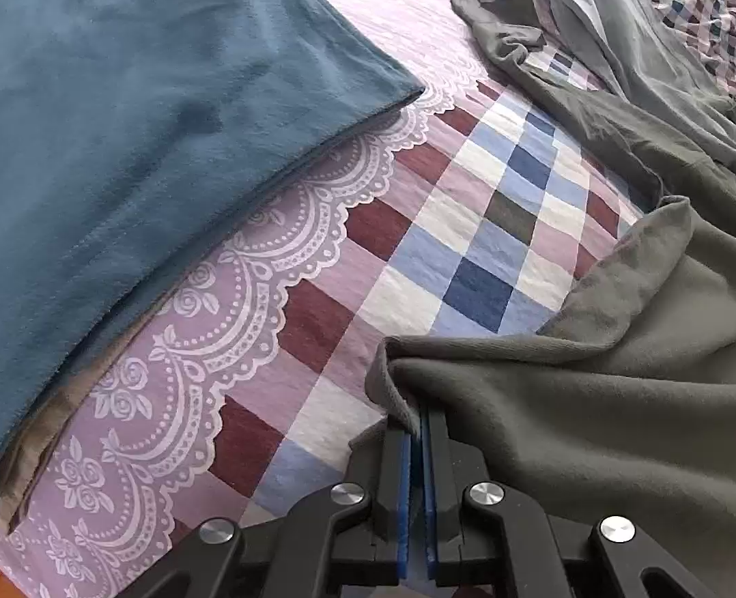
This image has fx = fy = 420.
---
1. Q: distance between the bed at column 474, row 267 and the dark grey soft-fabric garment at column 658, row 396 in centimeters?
Approximately 9.5 cm.
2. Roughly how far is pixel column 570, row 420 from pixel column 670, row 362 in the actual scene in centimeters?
Approximately 7.3 cm.
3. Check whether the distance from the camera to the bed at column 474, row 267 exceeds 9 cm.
Yes.
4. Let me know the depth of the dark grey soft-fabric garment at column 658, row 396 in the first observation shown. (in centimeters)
Approximately 13.7 cm.
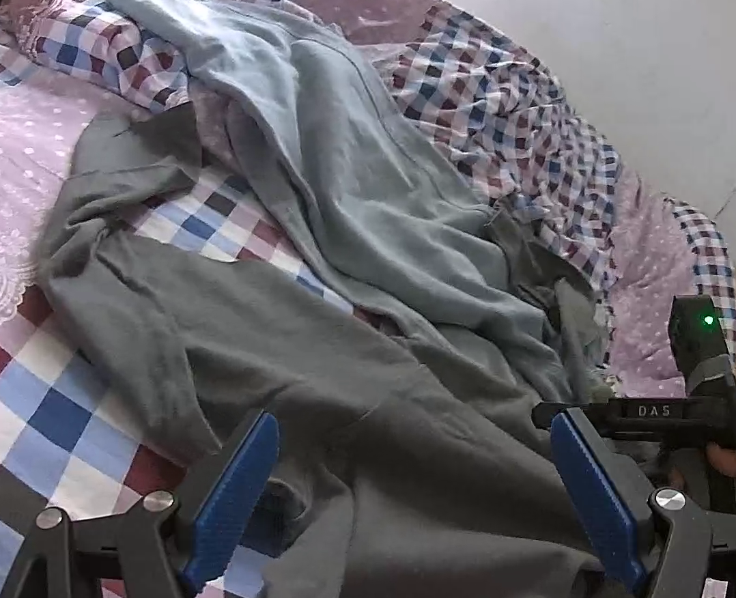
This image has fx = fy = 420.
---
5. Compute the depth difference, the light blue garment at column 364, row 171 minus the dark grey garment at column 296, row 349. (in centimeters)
Approximately 21.2 cm.
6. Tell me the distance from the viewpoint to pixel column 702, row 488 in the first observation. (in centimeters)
Approximately 12.3 cm.
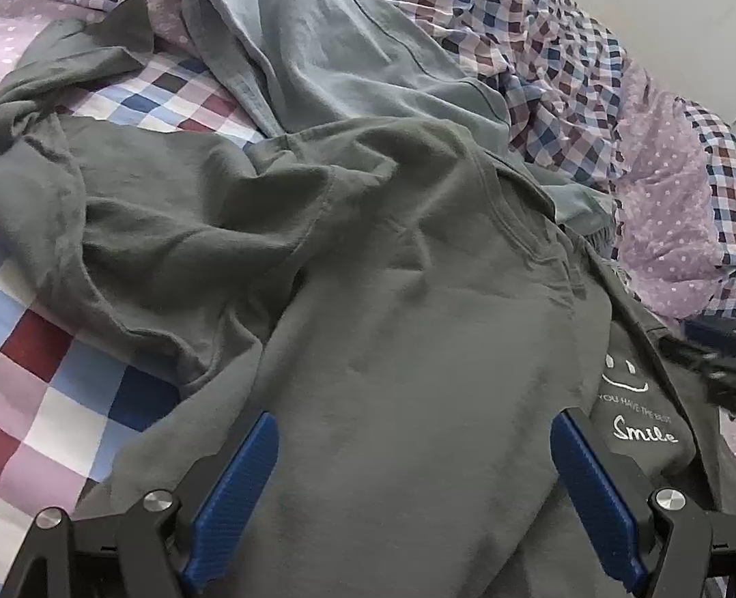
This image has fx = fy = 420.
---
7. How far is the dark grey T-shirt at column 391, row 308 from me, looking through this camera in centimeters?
Approximately 21.5 cm.
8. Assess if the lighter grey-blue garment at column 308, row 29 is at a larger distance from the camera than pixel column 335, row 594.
Yes.
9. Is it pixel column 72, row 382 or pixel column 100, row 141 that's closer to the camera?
Pixel column 72, row 382.
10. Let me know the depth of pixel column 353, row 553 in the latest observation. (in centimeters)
Approximately 12.1 cm.
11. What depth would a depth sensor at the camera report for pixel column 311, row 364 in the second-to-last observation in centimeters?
Approximately 21.9 cm.
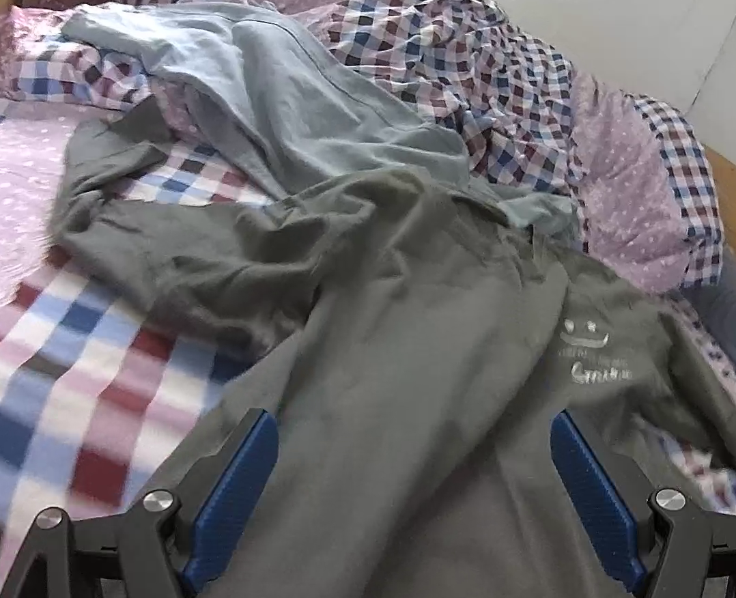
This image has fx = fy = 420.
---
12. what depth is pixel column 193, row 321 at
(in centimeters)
Approximately 22.2 cm.
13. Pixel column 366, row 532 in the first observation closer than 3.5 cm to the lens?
No.
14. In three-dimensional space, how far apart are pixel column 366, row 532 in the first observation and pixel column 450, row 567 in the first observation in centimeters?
Approximately 1.8 cm.
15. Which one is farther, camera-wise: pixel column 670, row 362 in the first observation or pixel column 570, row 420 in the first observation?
Pixel column 670, row 362 in the first observation.
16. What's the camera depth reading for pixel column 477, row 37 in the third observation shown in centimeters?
Approximately 47.1 cm.
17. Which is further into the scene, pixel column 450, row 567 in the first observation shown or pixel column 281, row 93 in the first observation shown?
Pixel column 281, row 93 in the first observation shown.
